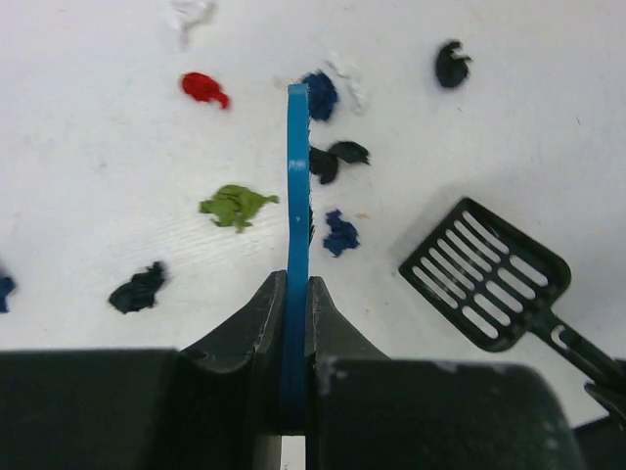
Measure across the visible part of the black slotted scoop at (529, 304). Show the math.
True size ≈ 9.6 cm
Edge pixels: (488, 351), (566, 265)
Size in the image = √((566 - 488)² + (351 - 265)²) = 116 px
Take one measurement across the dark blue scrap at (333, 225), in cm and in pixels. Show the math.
True size ≈ 3.9 cm
Edge pixels: (327, 212), (345, 248)
Size in the image = √((345 - 327)² + (248 - 212)²) = 40 px
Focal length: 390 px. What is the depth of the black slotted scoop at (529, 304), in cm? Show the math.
Depth = focal length · true size / size in the image = 390 · 9.6 / 116 = 32.3 cm
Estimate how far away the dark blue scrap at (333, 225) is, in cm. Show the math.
Depth = focal length · true size / size in the image = 390 · 3.9 / 40 = 38.0 cm
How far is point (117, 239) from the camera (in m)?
0.377
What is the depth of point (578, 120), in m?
0.403
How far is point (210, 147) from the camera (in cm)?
38.1
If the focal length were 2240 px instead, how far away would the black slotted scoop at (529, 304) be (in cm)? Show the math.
Depth = focal length · true size / size in the image = 2240 · 9.6 / 116 = 185.4 cm
